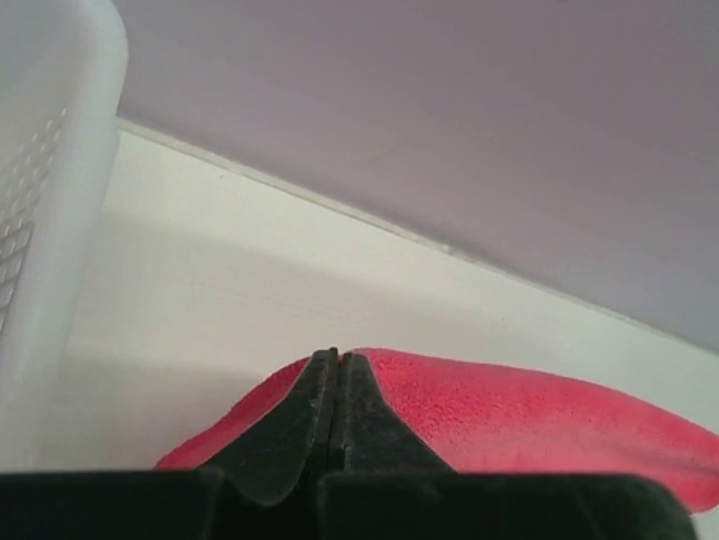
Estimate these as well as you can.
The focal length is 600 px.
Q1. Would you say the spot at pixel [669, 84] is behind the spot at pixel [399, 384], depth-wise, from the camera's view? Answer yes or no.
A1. Yes.

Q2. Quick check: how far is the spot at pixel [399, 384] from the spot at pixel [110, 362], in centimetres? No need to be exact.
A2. 17

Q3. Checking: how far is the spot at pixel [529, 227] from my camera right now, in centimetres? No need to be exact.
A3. 41

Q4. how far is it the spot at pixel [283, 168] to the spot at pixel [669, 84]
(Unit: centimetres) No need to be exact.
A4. 21

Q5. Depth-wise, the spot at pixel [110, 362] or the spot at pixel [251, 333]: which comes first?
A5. spot at pixel [110, 362]

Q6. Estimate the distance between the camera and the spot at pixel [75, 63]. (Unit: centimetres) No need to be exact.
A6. 22

